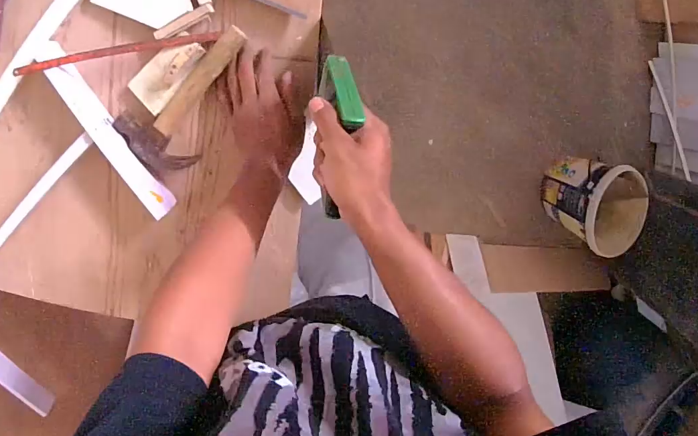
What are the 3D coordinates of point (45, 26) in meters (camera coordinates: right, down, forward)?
(-0.425, -0.270, 0.421)

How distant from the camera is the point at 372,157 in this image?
1.251 feet

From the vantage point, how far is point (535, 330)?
1.385 m

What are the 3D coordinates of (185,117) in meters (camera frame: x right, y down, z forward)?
(-0.217, -0.133, 0.507)

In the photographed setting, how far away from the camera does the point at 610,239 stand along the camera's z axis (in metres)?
1.245

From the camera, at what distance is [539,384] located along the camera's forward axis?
1.298 metres

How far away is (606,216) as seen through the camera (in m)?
1.216

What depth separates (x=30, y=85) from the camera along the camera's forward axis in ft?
1.452

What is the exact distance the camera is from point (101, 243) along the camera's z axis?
0.542m

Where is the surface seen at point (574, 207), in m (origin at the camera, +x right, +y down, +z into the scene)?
(0.819, -0.013, 1.326)

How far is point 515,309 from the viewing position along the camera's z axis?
145.2cm

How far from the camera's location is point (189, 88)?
0.486 metres
